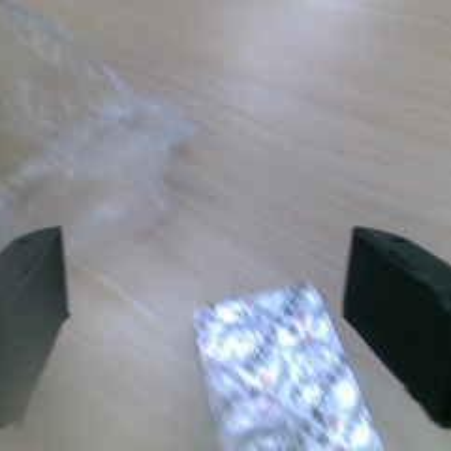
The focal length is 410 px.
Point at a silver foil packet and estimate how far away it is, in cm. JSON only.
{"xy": [284, 371], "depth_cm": 16.4}
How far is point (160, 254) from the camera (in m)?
0.217
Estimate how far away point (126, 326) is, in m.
0.196
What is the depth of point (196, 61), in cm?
31.5
